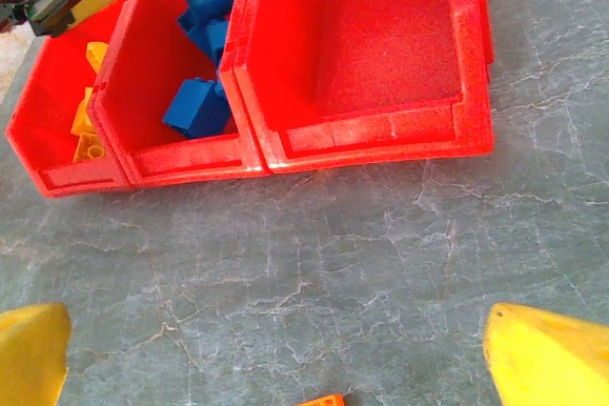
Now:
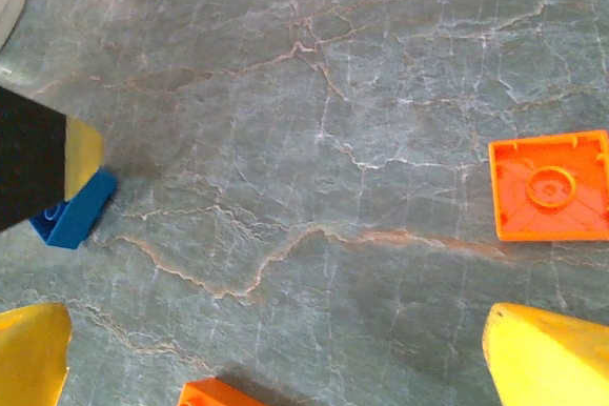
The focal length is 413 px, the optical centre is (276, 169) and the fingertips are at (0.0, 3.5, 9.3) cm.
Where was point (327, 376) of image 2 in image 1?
out of view
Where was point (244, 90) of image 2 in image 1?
[133, 368]
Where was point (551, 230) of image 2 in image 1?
out of view
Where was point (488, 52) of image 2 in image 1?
[277, 324]
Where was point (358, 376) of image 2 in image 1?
out of view
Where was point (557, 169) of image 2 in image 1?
out of view
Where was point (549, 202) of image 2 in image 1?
out of view
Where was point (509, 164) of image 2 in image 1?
out of view
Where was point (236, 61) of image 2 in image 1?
[124, 341]
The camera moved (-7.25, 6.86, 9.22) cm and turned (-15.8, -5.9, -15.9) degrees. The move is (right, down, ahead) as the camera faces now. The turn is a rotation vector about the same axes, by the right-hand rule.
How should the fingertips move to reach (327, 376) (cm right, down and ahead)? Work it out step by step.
In image 1: out of view, so can't triangulate
Estimated depth ≈ 15.3 cm
Right of the camera = (x − centre x) × depth / focal length = (327 − 276) × 15.3 / 413 = 1.9 cm
Down from the camera = (y − centre y) × depth / focal length = (376 − 169) × 15.3 / 413 = 7.7 cm
From the fingertips = (right, down, depth) − fingertips = (1.9, 7.7, 15.3) − (0.0, 3.5, 9.3) = (1.9, 4.2, 6.0) cm
Would the fingertips close on that exact spot? no
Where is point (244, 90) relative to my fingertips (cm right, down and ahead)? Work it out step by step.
In image 1: (133, 368)
Lens distortion: small
Corrected for the turn = (133, 368) rotated by (15.8, 5.9, 15.9) degrees = (159, 203)
Shift in y = 203 − 90 = 113 px
Pixels from centre = 203 − 169 = 34 px
Depth = (focal length × move down − pixels from centre × move ahead) / shift = (413 × 6.86 − 34 × 9.22) / 113 = (2833.18 − 313.48) / 113 = 2519.7 / 113 = 22.3 cm
Right of the camera = (x − centre x) × depth / focal length = (244 − 276) × 22.3 / 413 = -1.7 cm
Down from the camera = (y − centre y) × depth / focal length = (90 − 169) × 22.3 / 413 = -4.3 cm
From the fingertips = (right, down, depth) − fingertips = (-1.7, -4.3, 22.3) − (0.0, 3.5, 9.3) = (-1.7, -7.8, 13.0) cm
Would the fingertips close on that exact spot? no
